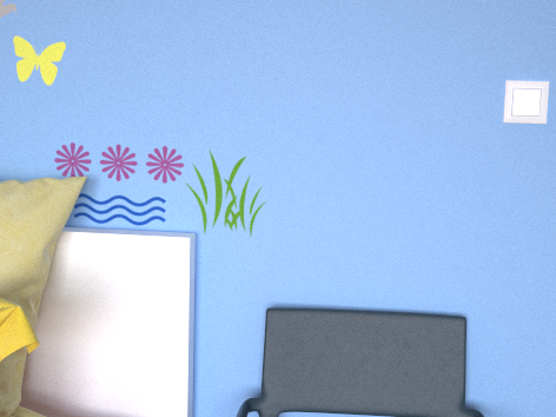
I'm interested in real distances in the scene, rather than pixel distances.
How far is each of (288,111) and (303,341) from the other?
45 cm

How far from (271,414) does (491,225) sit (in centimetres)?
57

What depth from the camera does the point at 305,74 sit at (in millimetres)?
2049

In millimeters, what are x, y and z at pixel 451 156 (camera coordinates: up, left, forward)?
(101, -336, 2038)

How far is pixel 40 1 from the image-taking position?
6.87 ft

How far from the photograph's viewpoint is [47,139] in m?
2.13

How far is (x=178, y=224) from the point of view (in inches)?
83.6

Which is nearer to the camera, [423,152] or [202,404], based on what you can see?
[423,152]

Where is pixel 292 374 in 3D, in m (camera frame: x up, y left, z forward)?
(-0.33, -0.03, 2.05)

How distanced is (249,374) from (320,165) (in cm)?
46

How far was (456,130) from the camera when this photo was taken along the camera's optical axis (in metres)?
2.03

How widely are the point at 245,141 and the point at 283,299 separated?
329mm

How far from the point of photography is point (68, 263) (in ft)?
6.81

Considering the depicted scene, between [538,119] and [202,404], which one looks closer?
[538,119]

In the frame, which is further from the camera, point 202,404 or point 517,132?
point 202,404

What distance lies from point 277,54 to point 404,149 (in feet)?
1.01

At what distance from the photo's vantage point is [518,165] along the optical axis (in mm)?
2024

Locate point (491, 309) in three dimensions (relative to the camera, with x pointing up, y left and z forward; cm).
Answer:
(-20, -42, 207)

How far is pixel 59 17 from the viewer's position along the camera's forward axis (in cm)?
209

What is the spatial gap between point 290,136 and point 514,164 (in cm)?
44

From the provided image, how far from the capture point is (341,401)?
205 centimetres
